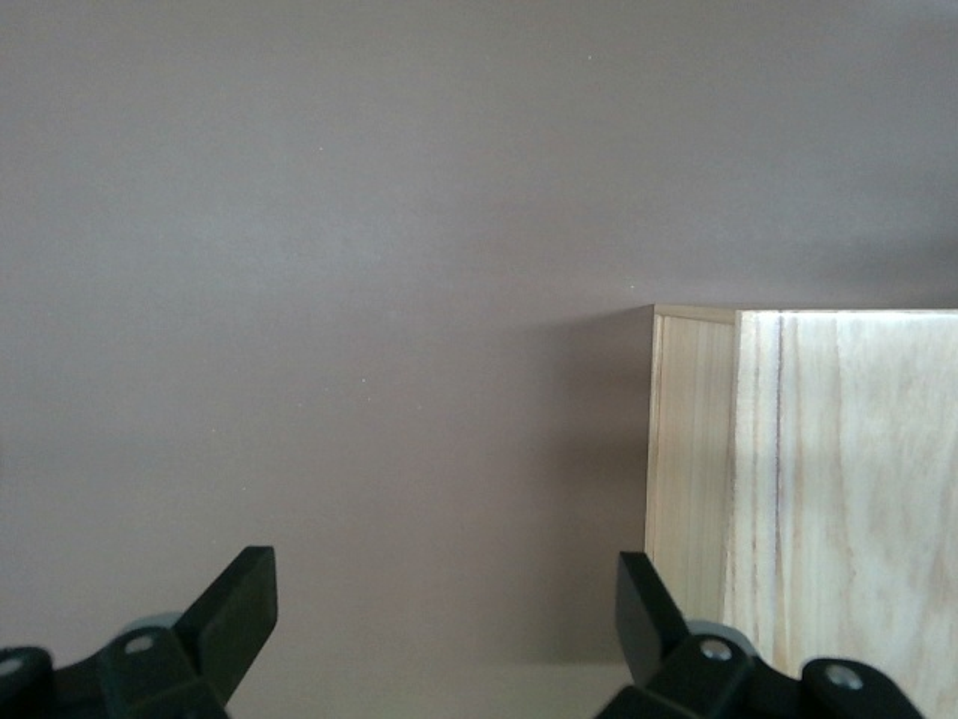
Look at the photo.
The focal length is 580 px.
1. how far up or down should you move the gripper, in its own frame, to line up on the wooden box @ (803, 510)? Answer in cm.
Shift 6.5 centimetres down.
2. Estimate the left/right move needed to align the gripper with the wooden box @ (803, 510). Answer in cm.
Best guess: 24.3 centimetres to the right.
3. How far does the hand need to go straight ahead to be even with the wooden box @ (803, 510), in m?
0.251 metres ahead.
